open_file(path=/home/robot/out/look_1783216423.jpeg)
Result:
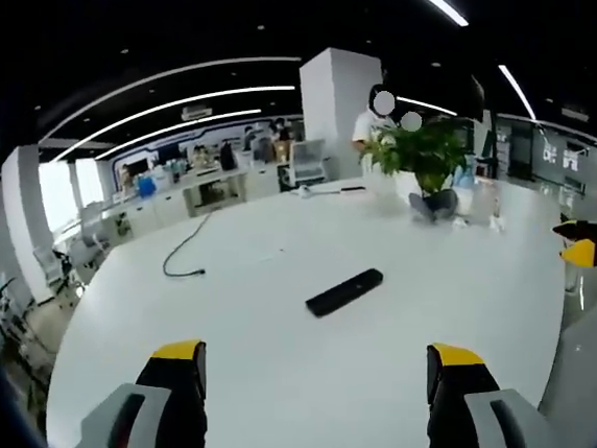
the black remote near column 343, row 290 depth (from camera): 35.6 cm
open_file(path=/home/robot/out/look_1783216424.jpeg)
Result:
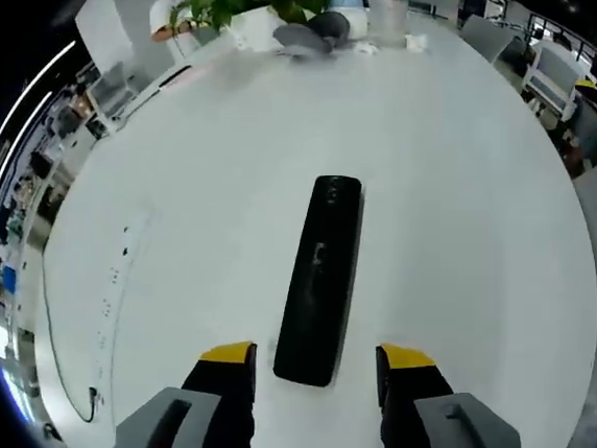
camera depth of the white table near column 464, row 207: 15.1 cm
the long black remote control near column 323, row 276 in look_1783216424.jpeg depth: 13.9 cm
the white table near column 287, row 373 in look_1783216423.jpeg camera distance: 23.3 cm
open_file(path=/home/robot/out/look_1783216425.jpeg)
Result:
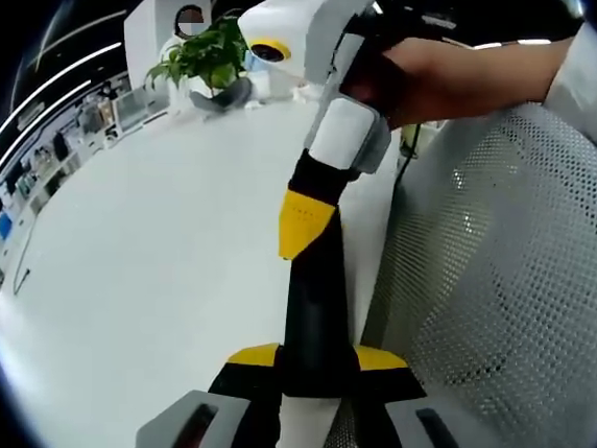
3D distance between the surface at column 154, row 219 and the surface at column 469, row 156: 31.9 cm
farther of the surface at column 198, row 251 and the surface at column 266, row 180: the surface at column 266, row 180
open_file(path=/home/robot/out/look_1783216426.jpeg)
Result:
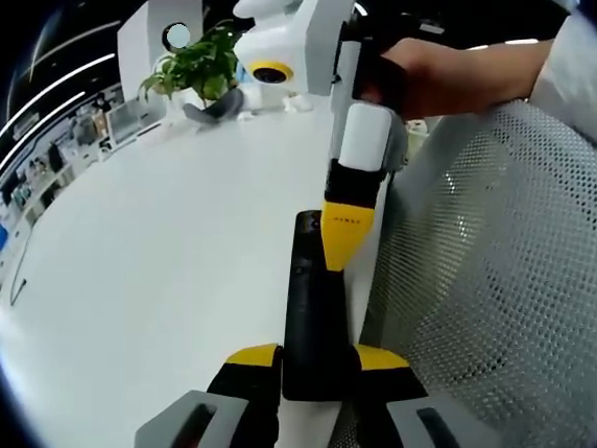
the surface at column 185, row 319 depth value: 14.0 cm
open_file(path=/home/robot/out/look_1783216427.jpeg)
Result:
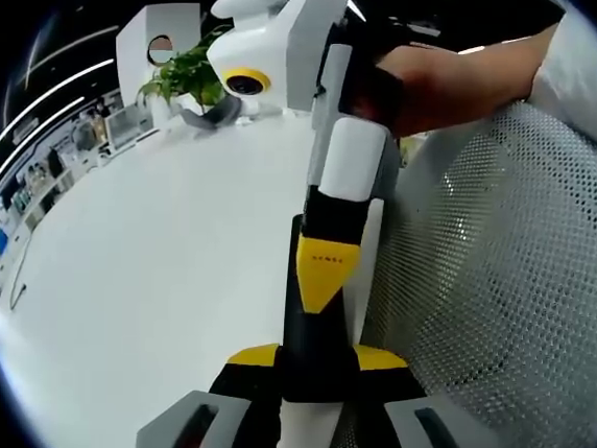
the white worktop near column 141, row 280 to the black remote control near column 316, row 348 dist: 18.2 cm
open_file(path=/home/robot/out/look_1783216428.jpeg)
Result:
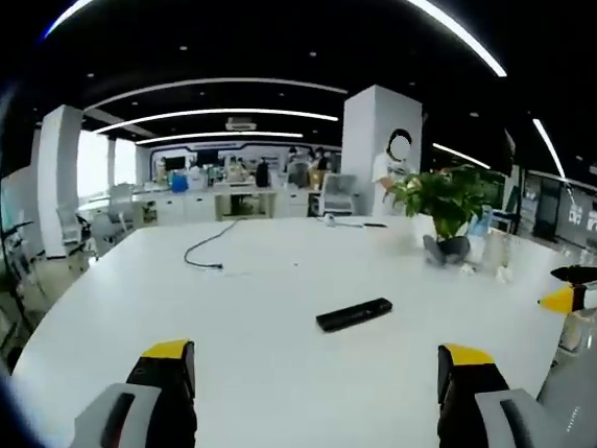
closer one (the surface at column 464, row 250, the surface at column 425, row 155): the surface at column 464, row 250
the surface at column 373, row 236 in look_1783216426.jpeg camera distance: 18.7 cm
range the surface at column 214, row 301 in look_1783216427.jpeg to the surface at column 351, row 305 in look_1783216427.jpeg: 10.2 cm
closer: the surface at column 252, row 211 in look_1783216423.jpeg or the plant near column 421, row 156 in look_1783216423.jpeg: the plant near column 421, row 156 in look_1783216423.jpeg
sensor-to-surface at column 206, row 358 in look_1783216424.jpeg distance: 8.1 cm
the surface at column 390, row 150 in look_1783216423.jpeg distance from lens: 65.2 cm
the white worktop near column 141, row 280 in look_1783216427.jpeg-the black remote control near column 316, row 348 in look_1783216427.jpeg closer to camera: the black remote control
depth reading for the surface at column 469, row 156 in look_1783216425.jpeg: 12.4 cm
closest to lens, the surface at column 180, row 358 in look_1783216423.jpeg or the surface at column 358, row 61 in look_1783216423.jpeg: the surface at column 180, row 358 in look_1783216423.jpeg
